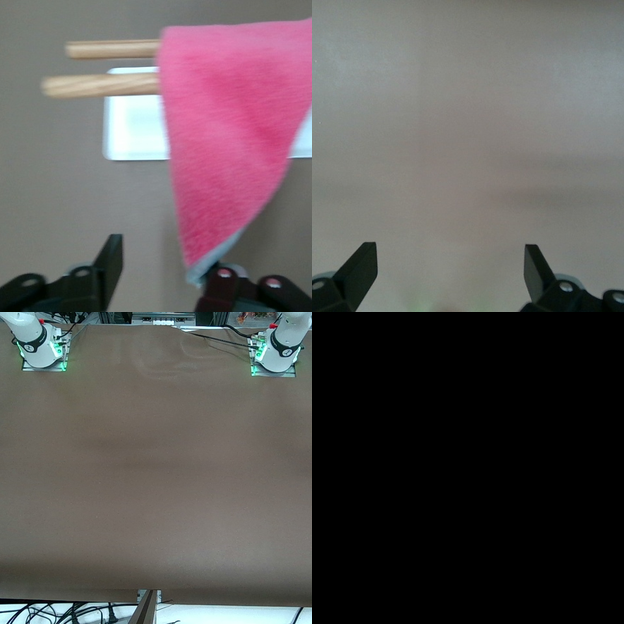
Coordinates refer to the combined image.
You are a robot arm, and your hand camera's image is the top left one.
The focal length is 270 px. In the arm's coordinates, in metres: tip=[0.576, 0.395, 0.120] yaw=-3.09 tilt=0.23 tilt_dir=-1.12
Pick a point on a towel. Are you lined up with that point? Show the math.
Towel: at (232, 129)
Going straight down, the gripper lands at: (179, 219)
Error right in the picture ≈ 0.044 m
Error up in the picture ≈ 0.068 m
Picture right, in the arm's axes = (cos(yaw), sin(yaw)) = (cos(-3.09), sin(-3.09)) = (-0.999, -0.052)
Picture up, in the arm's axes = (-sin(yaw), cos(yaw)) = (0.052, -0.999)
Move = error right × picture right + error up × picture up = 0.044 × (-0.999, -0.052) + 0.068 × (0.052, -0.999) = (-0.040, -0.070) m
Goal = tip + move = (0.576, 0.395) + (-0.040, -0.070) = (0.536, 0.325) m
Distance to move = √((-0.040)² + (-0.070)²) = 0.081 m
Lined up (within 0.02 m)? 0.081 ≥ 0.02, so no
